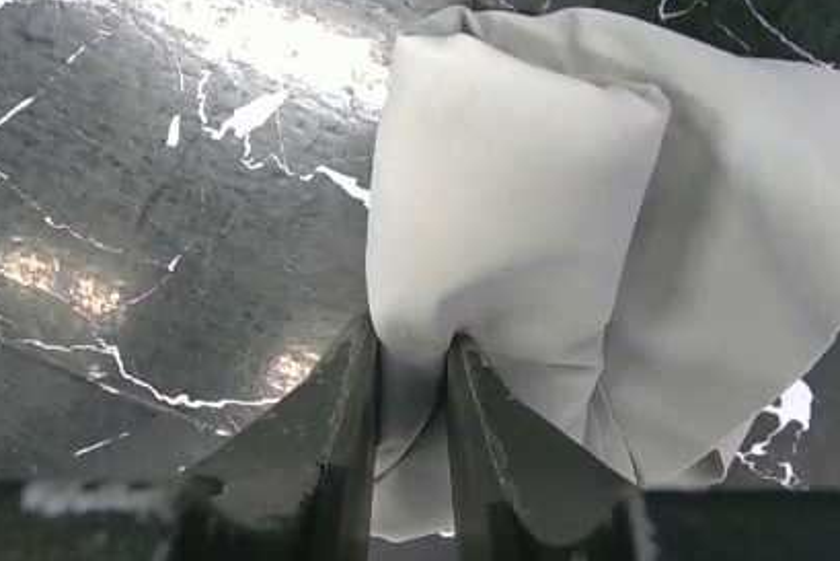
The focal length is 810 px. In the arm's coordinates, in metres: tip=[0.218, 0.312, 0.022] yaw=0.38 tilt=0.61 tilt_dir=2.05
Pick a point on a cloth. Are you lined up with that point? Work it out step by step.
Cloth: pixel (645, 208)
Where the gripper would land, going straight down: (413, 351)
Error right in the image ≈ 0.039 m
Error up in the image ≈ 0.028 m
Image right, in the arm's axes = (cos(yaw), sin(yaw)) = (cos(0.38), sin(0.38)) = (0.929, 0.371)
Image up, in the arm's axes = (-sin(yaw), cos(yaw)) = (-0.371, 0.929)
Move = error right · image right + error up · image up = 0.039 · (0.929, 0.371) + 0.028 · (-0.371, 0.929) = (0.026, 0.040) m
New position = tip + move = (0.218, 0.312) + (0.026, 0.040) = (0.244, 0.352) m
Length of the move = √(0.026² + 0.040²) = 0.048 m
Lined up (within 0.02 m)? 0.048 ≥ 0.02, so no
